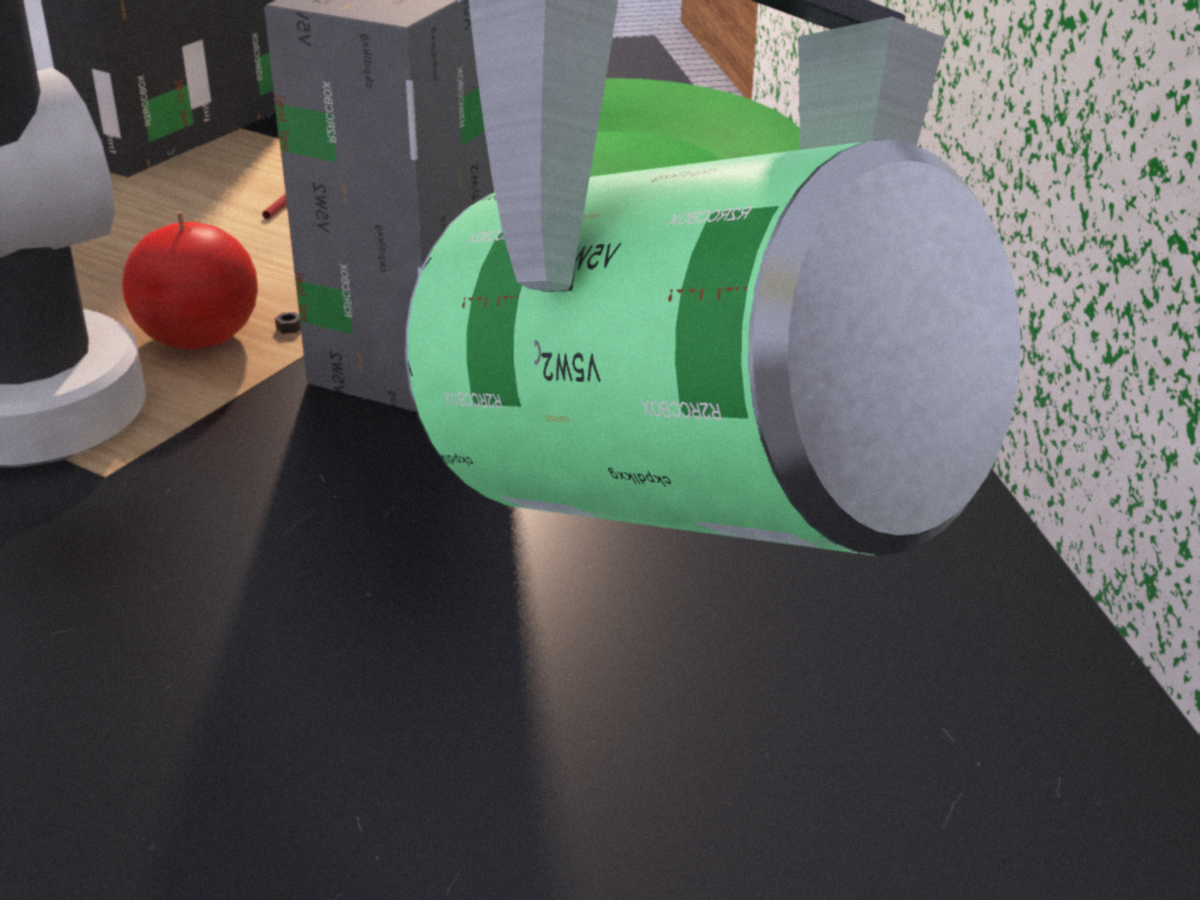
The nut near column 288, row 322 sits eighty-three centimetres from the camera.
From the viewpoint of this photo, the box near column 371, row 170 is seventy centimetres away.
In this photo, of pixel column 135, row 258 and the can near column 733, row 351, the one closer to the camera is the can near column 733, row 351.
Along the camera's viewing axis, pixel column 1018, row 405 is ninety centimetres out.
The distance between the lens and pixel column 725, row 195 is twenty-six centimetres.
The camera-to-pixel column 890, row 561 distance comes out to sixty-six centimetres.
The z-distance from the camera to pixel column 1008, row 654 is sixty-one centimetres.
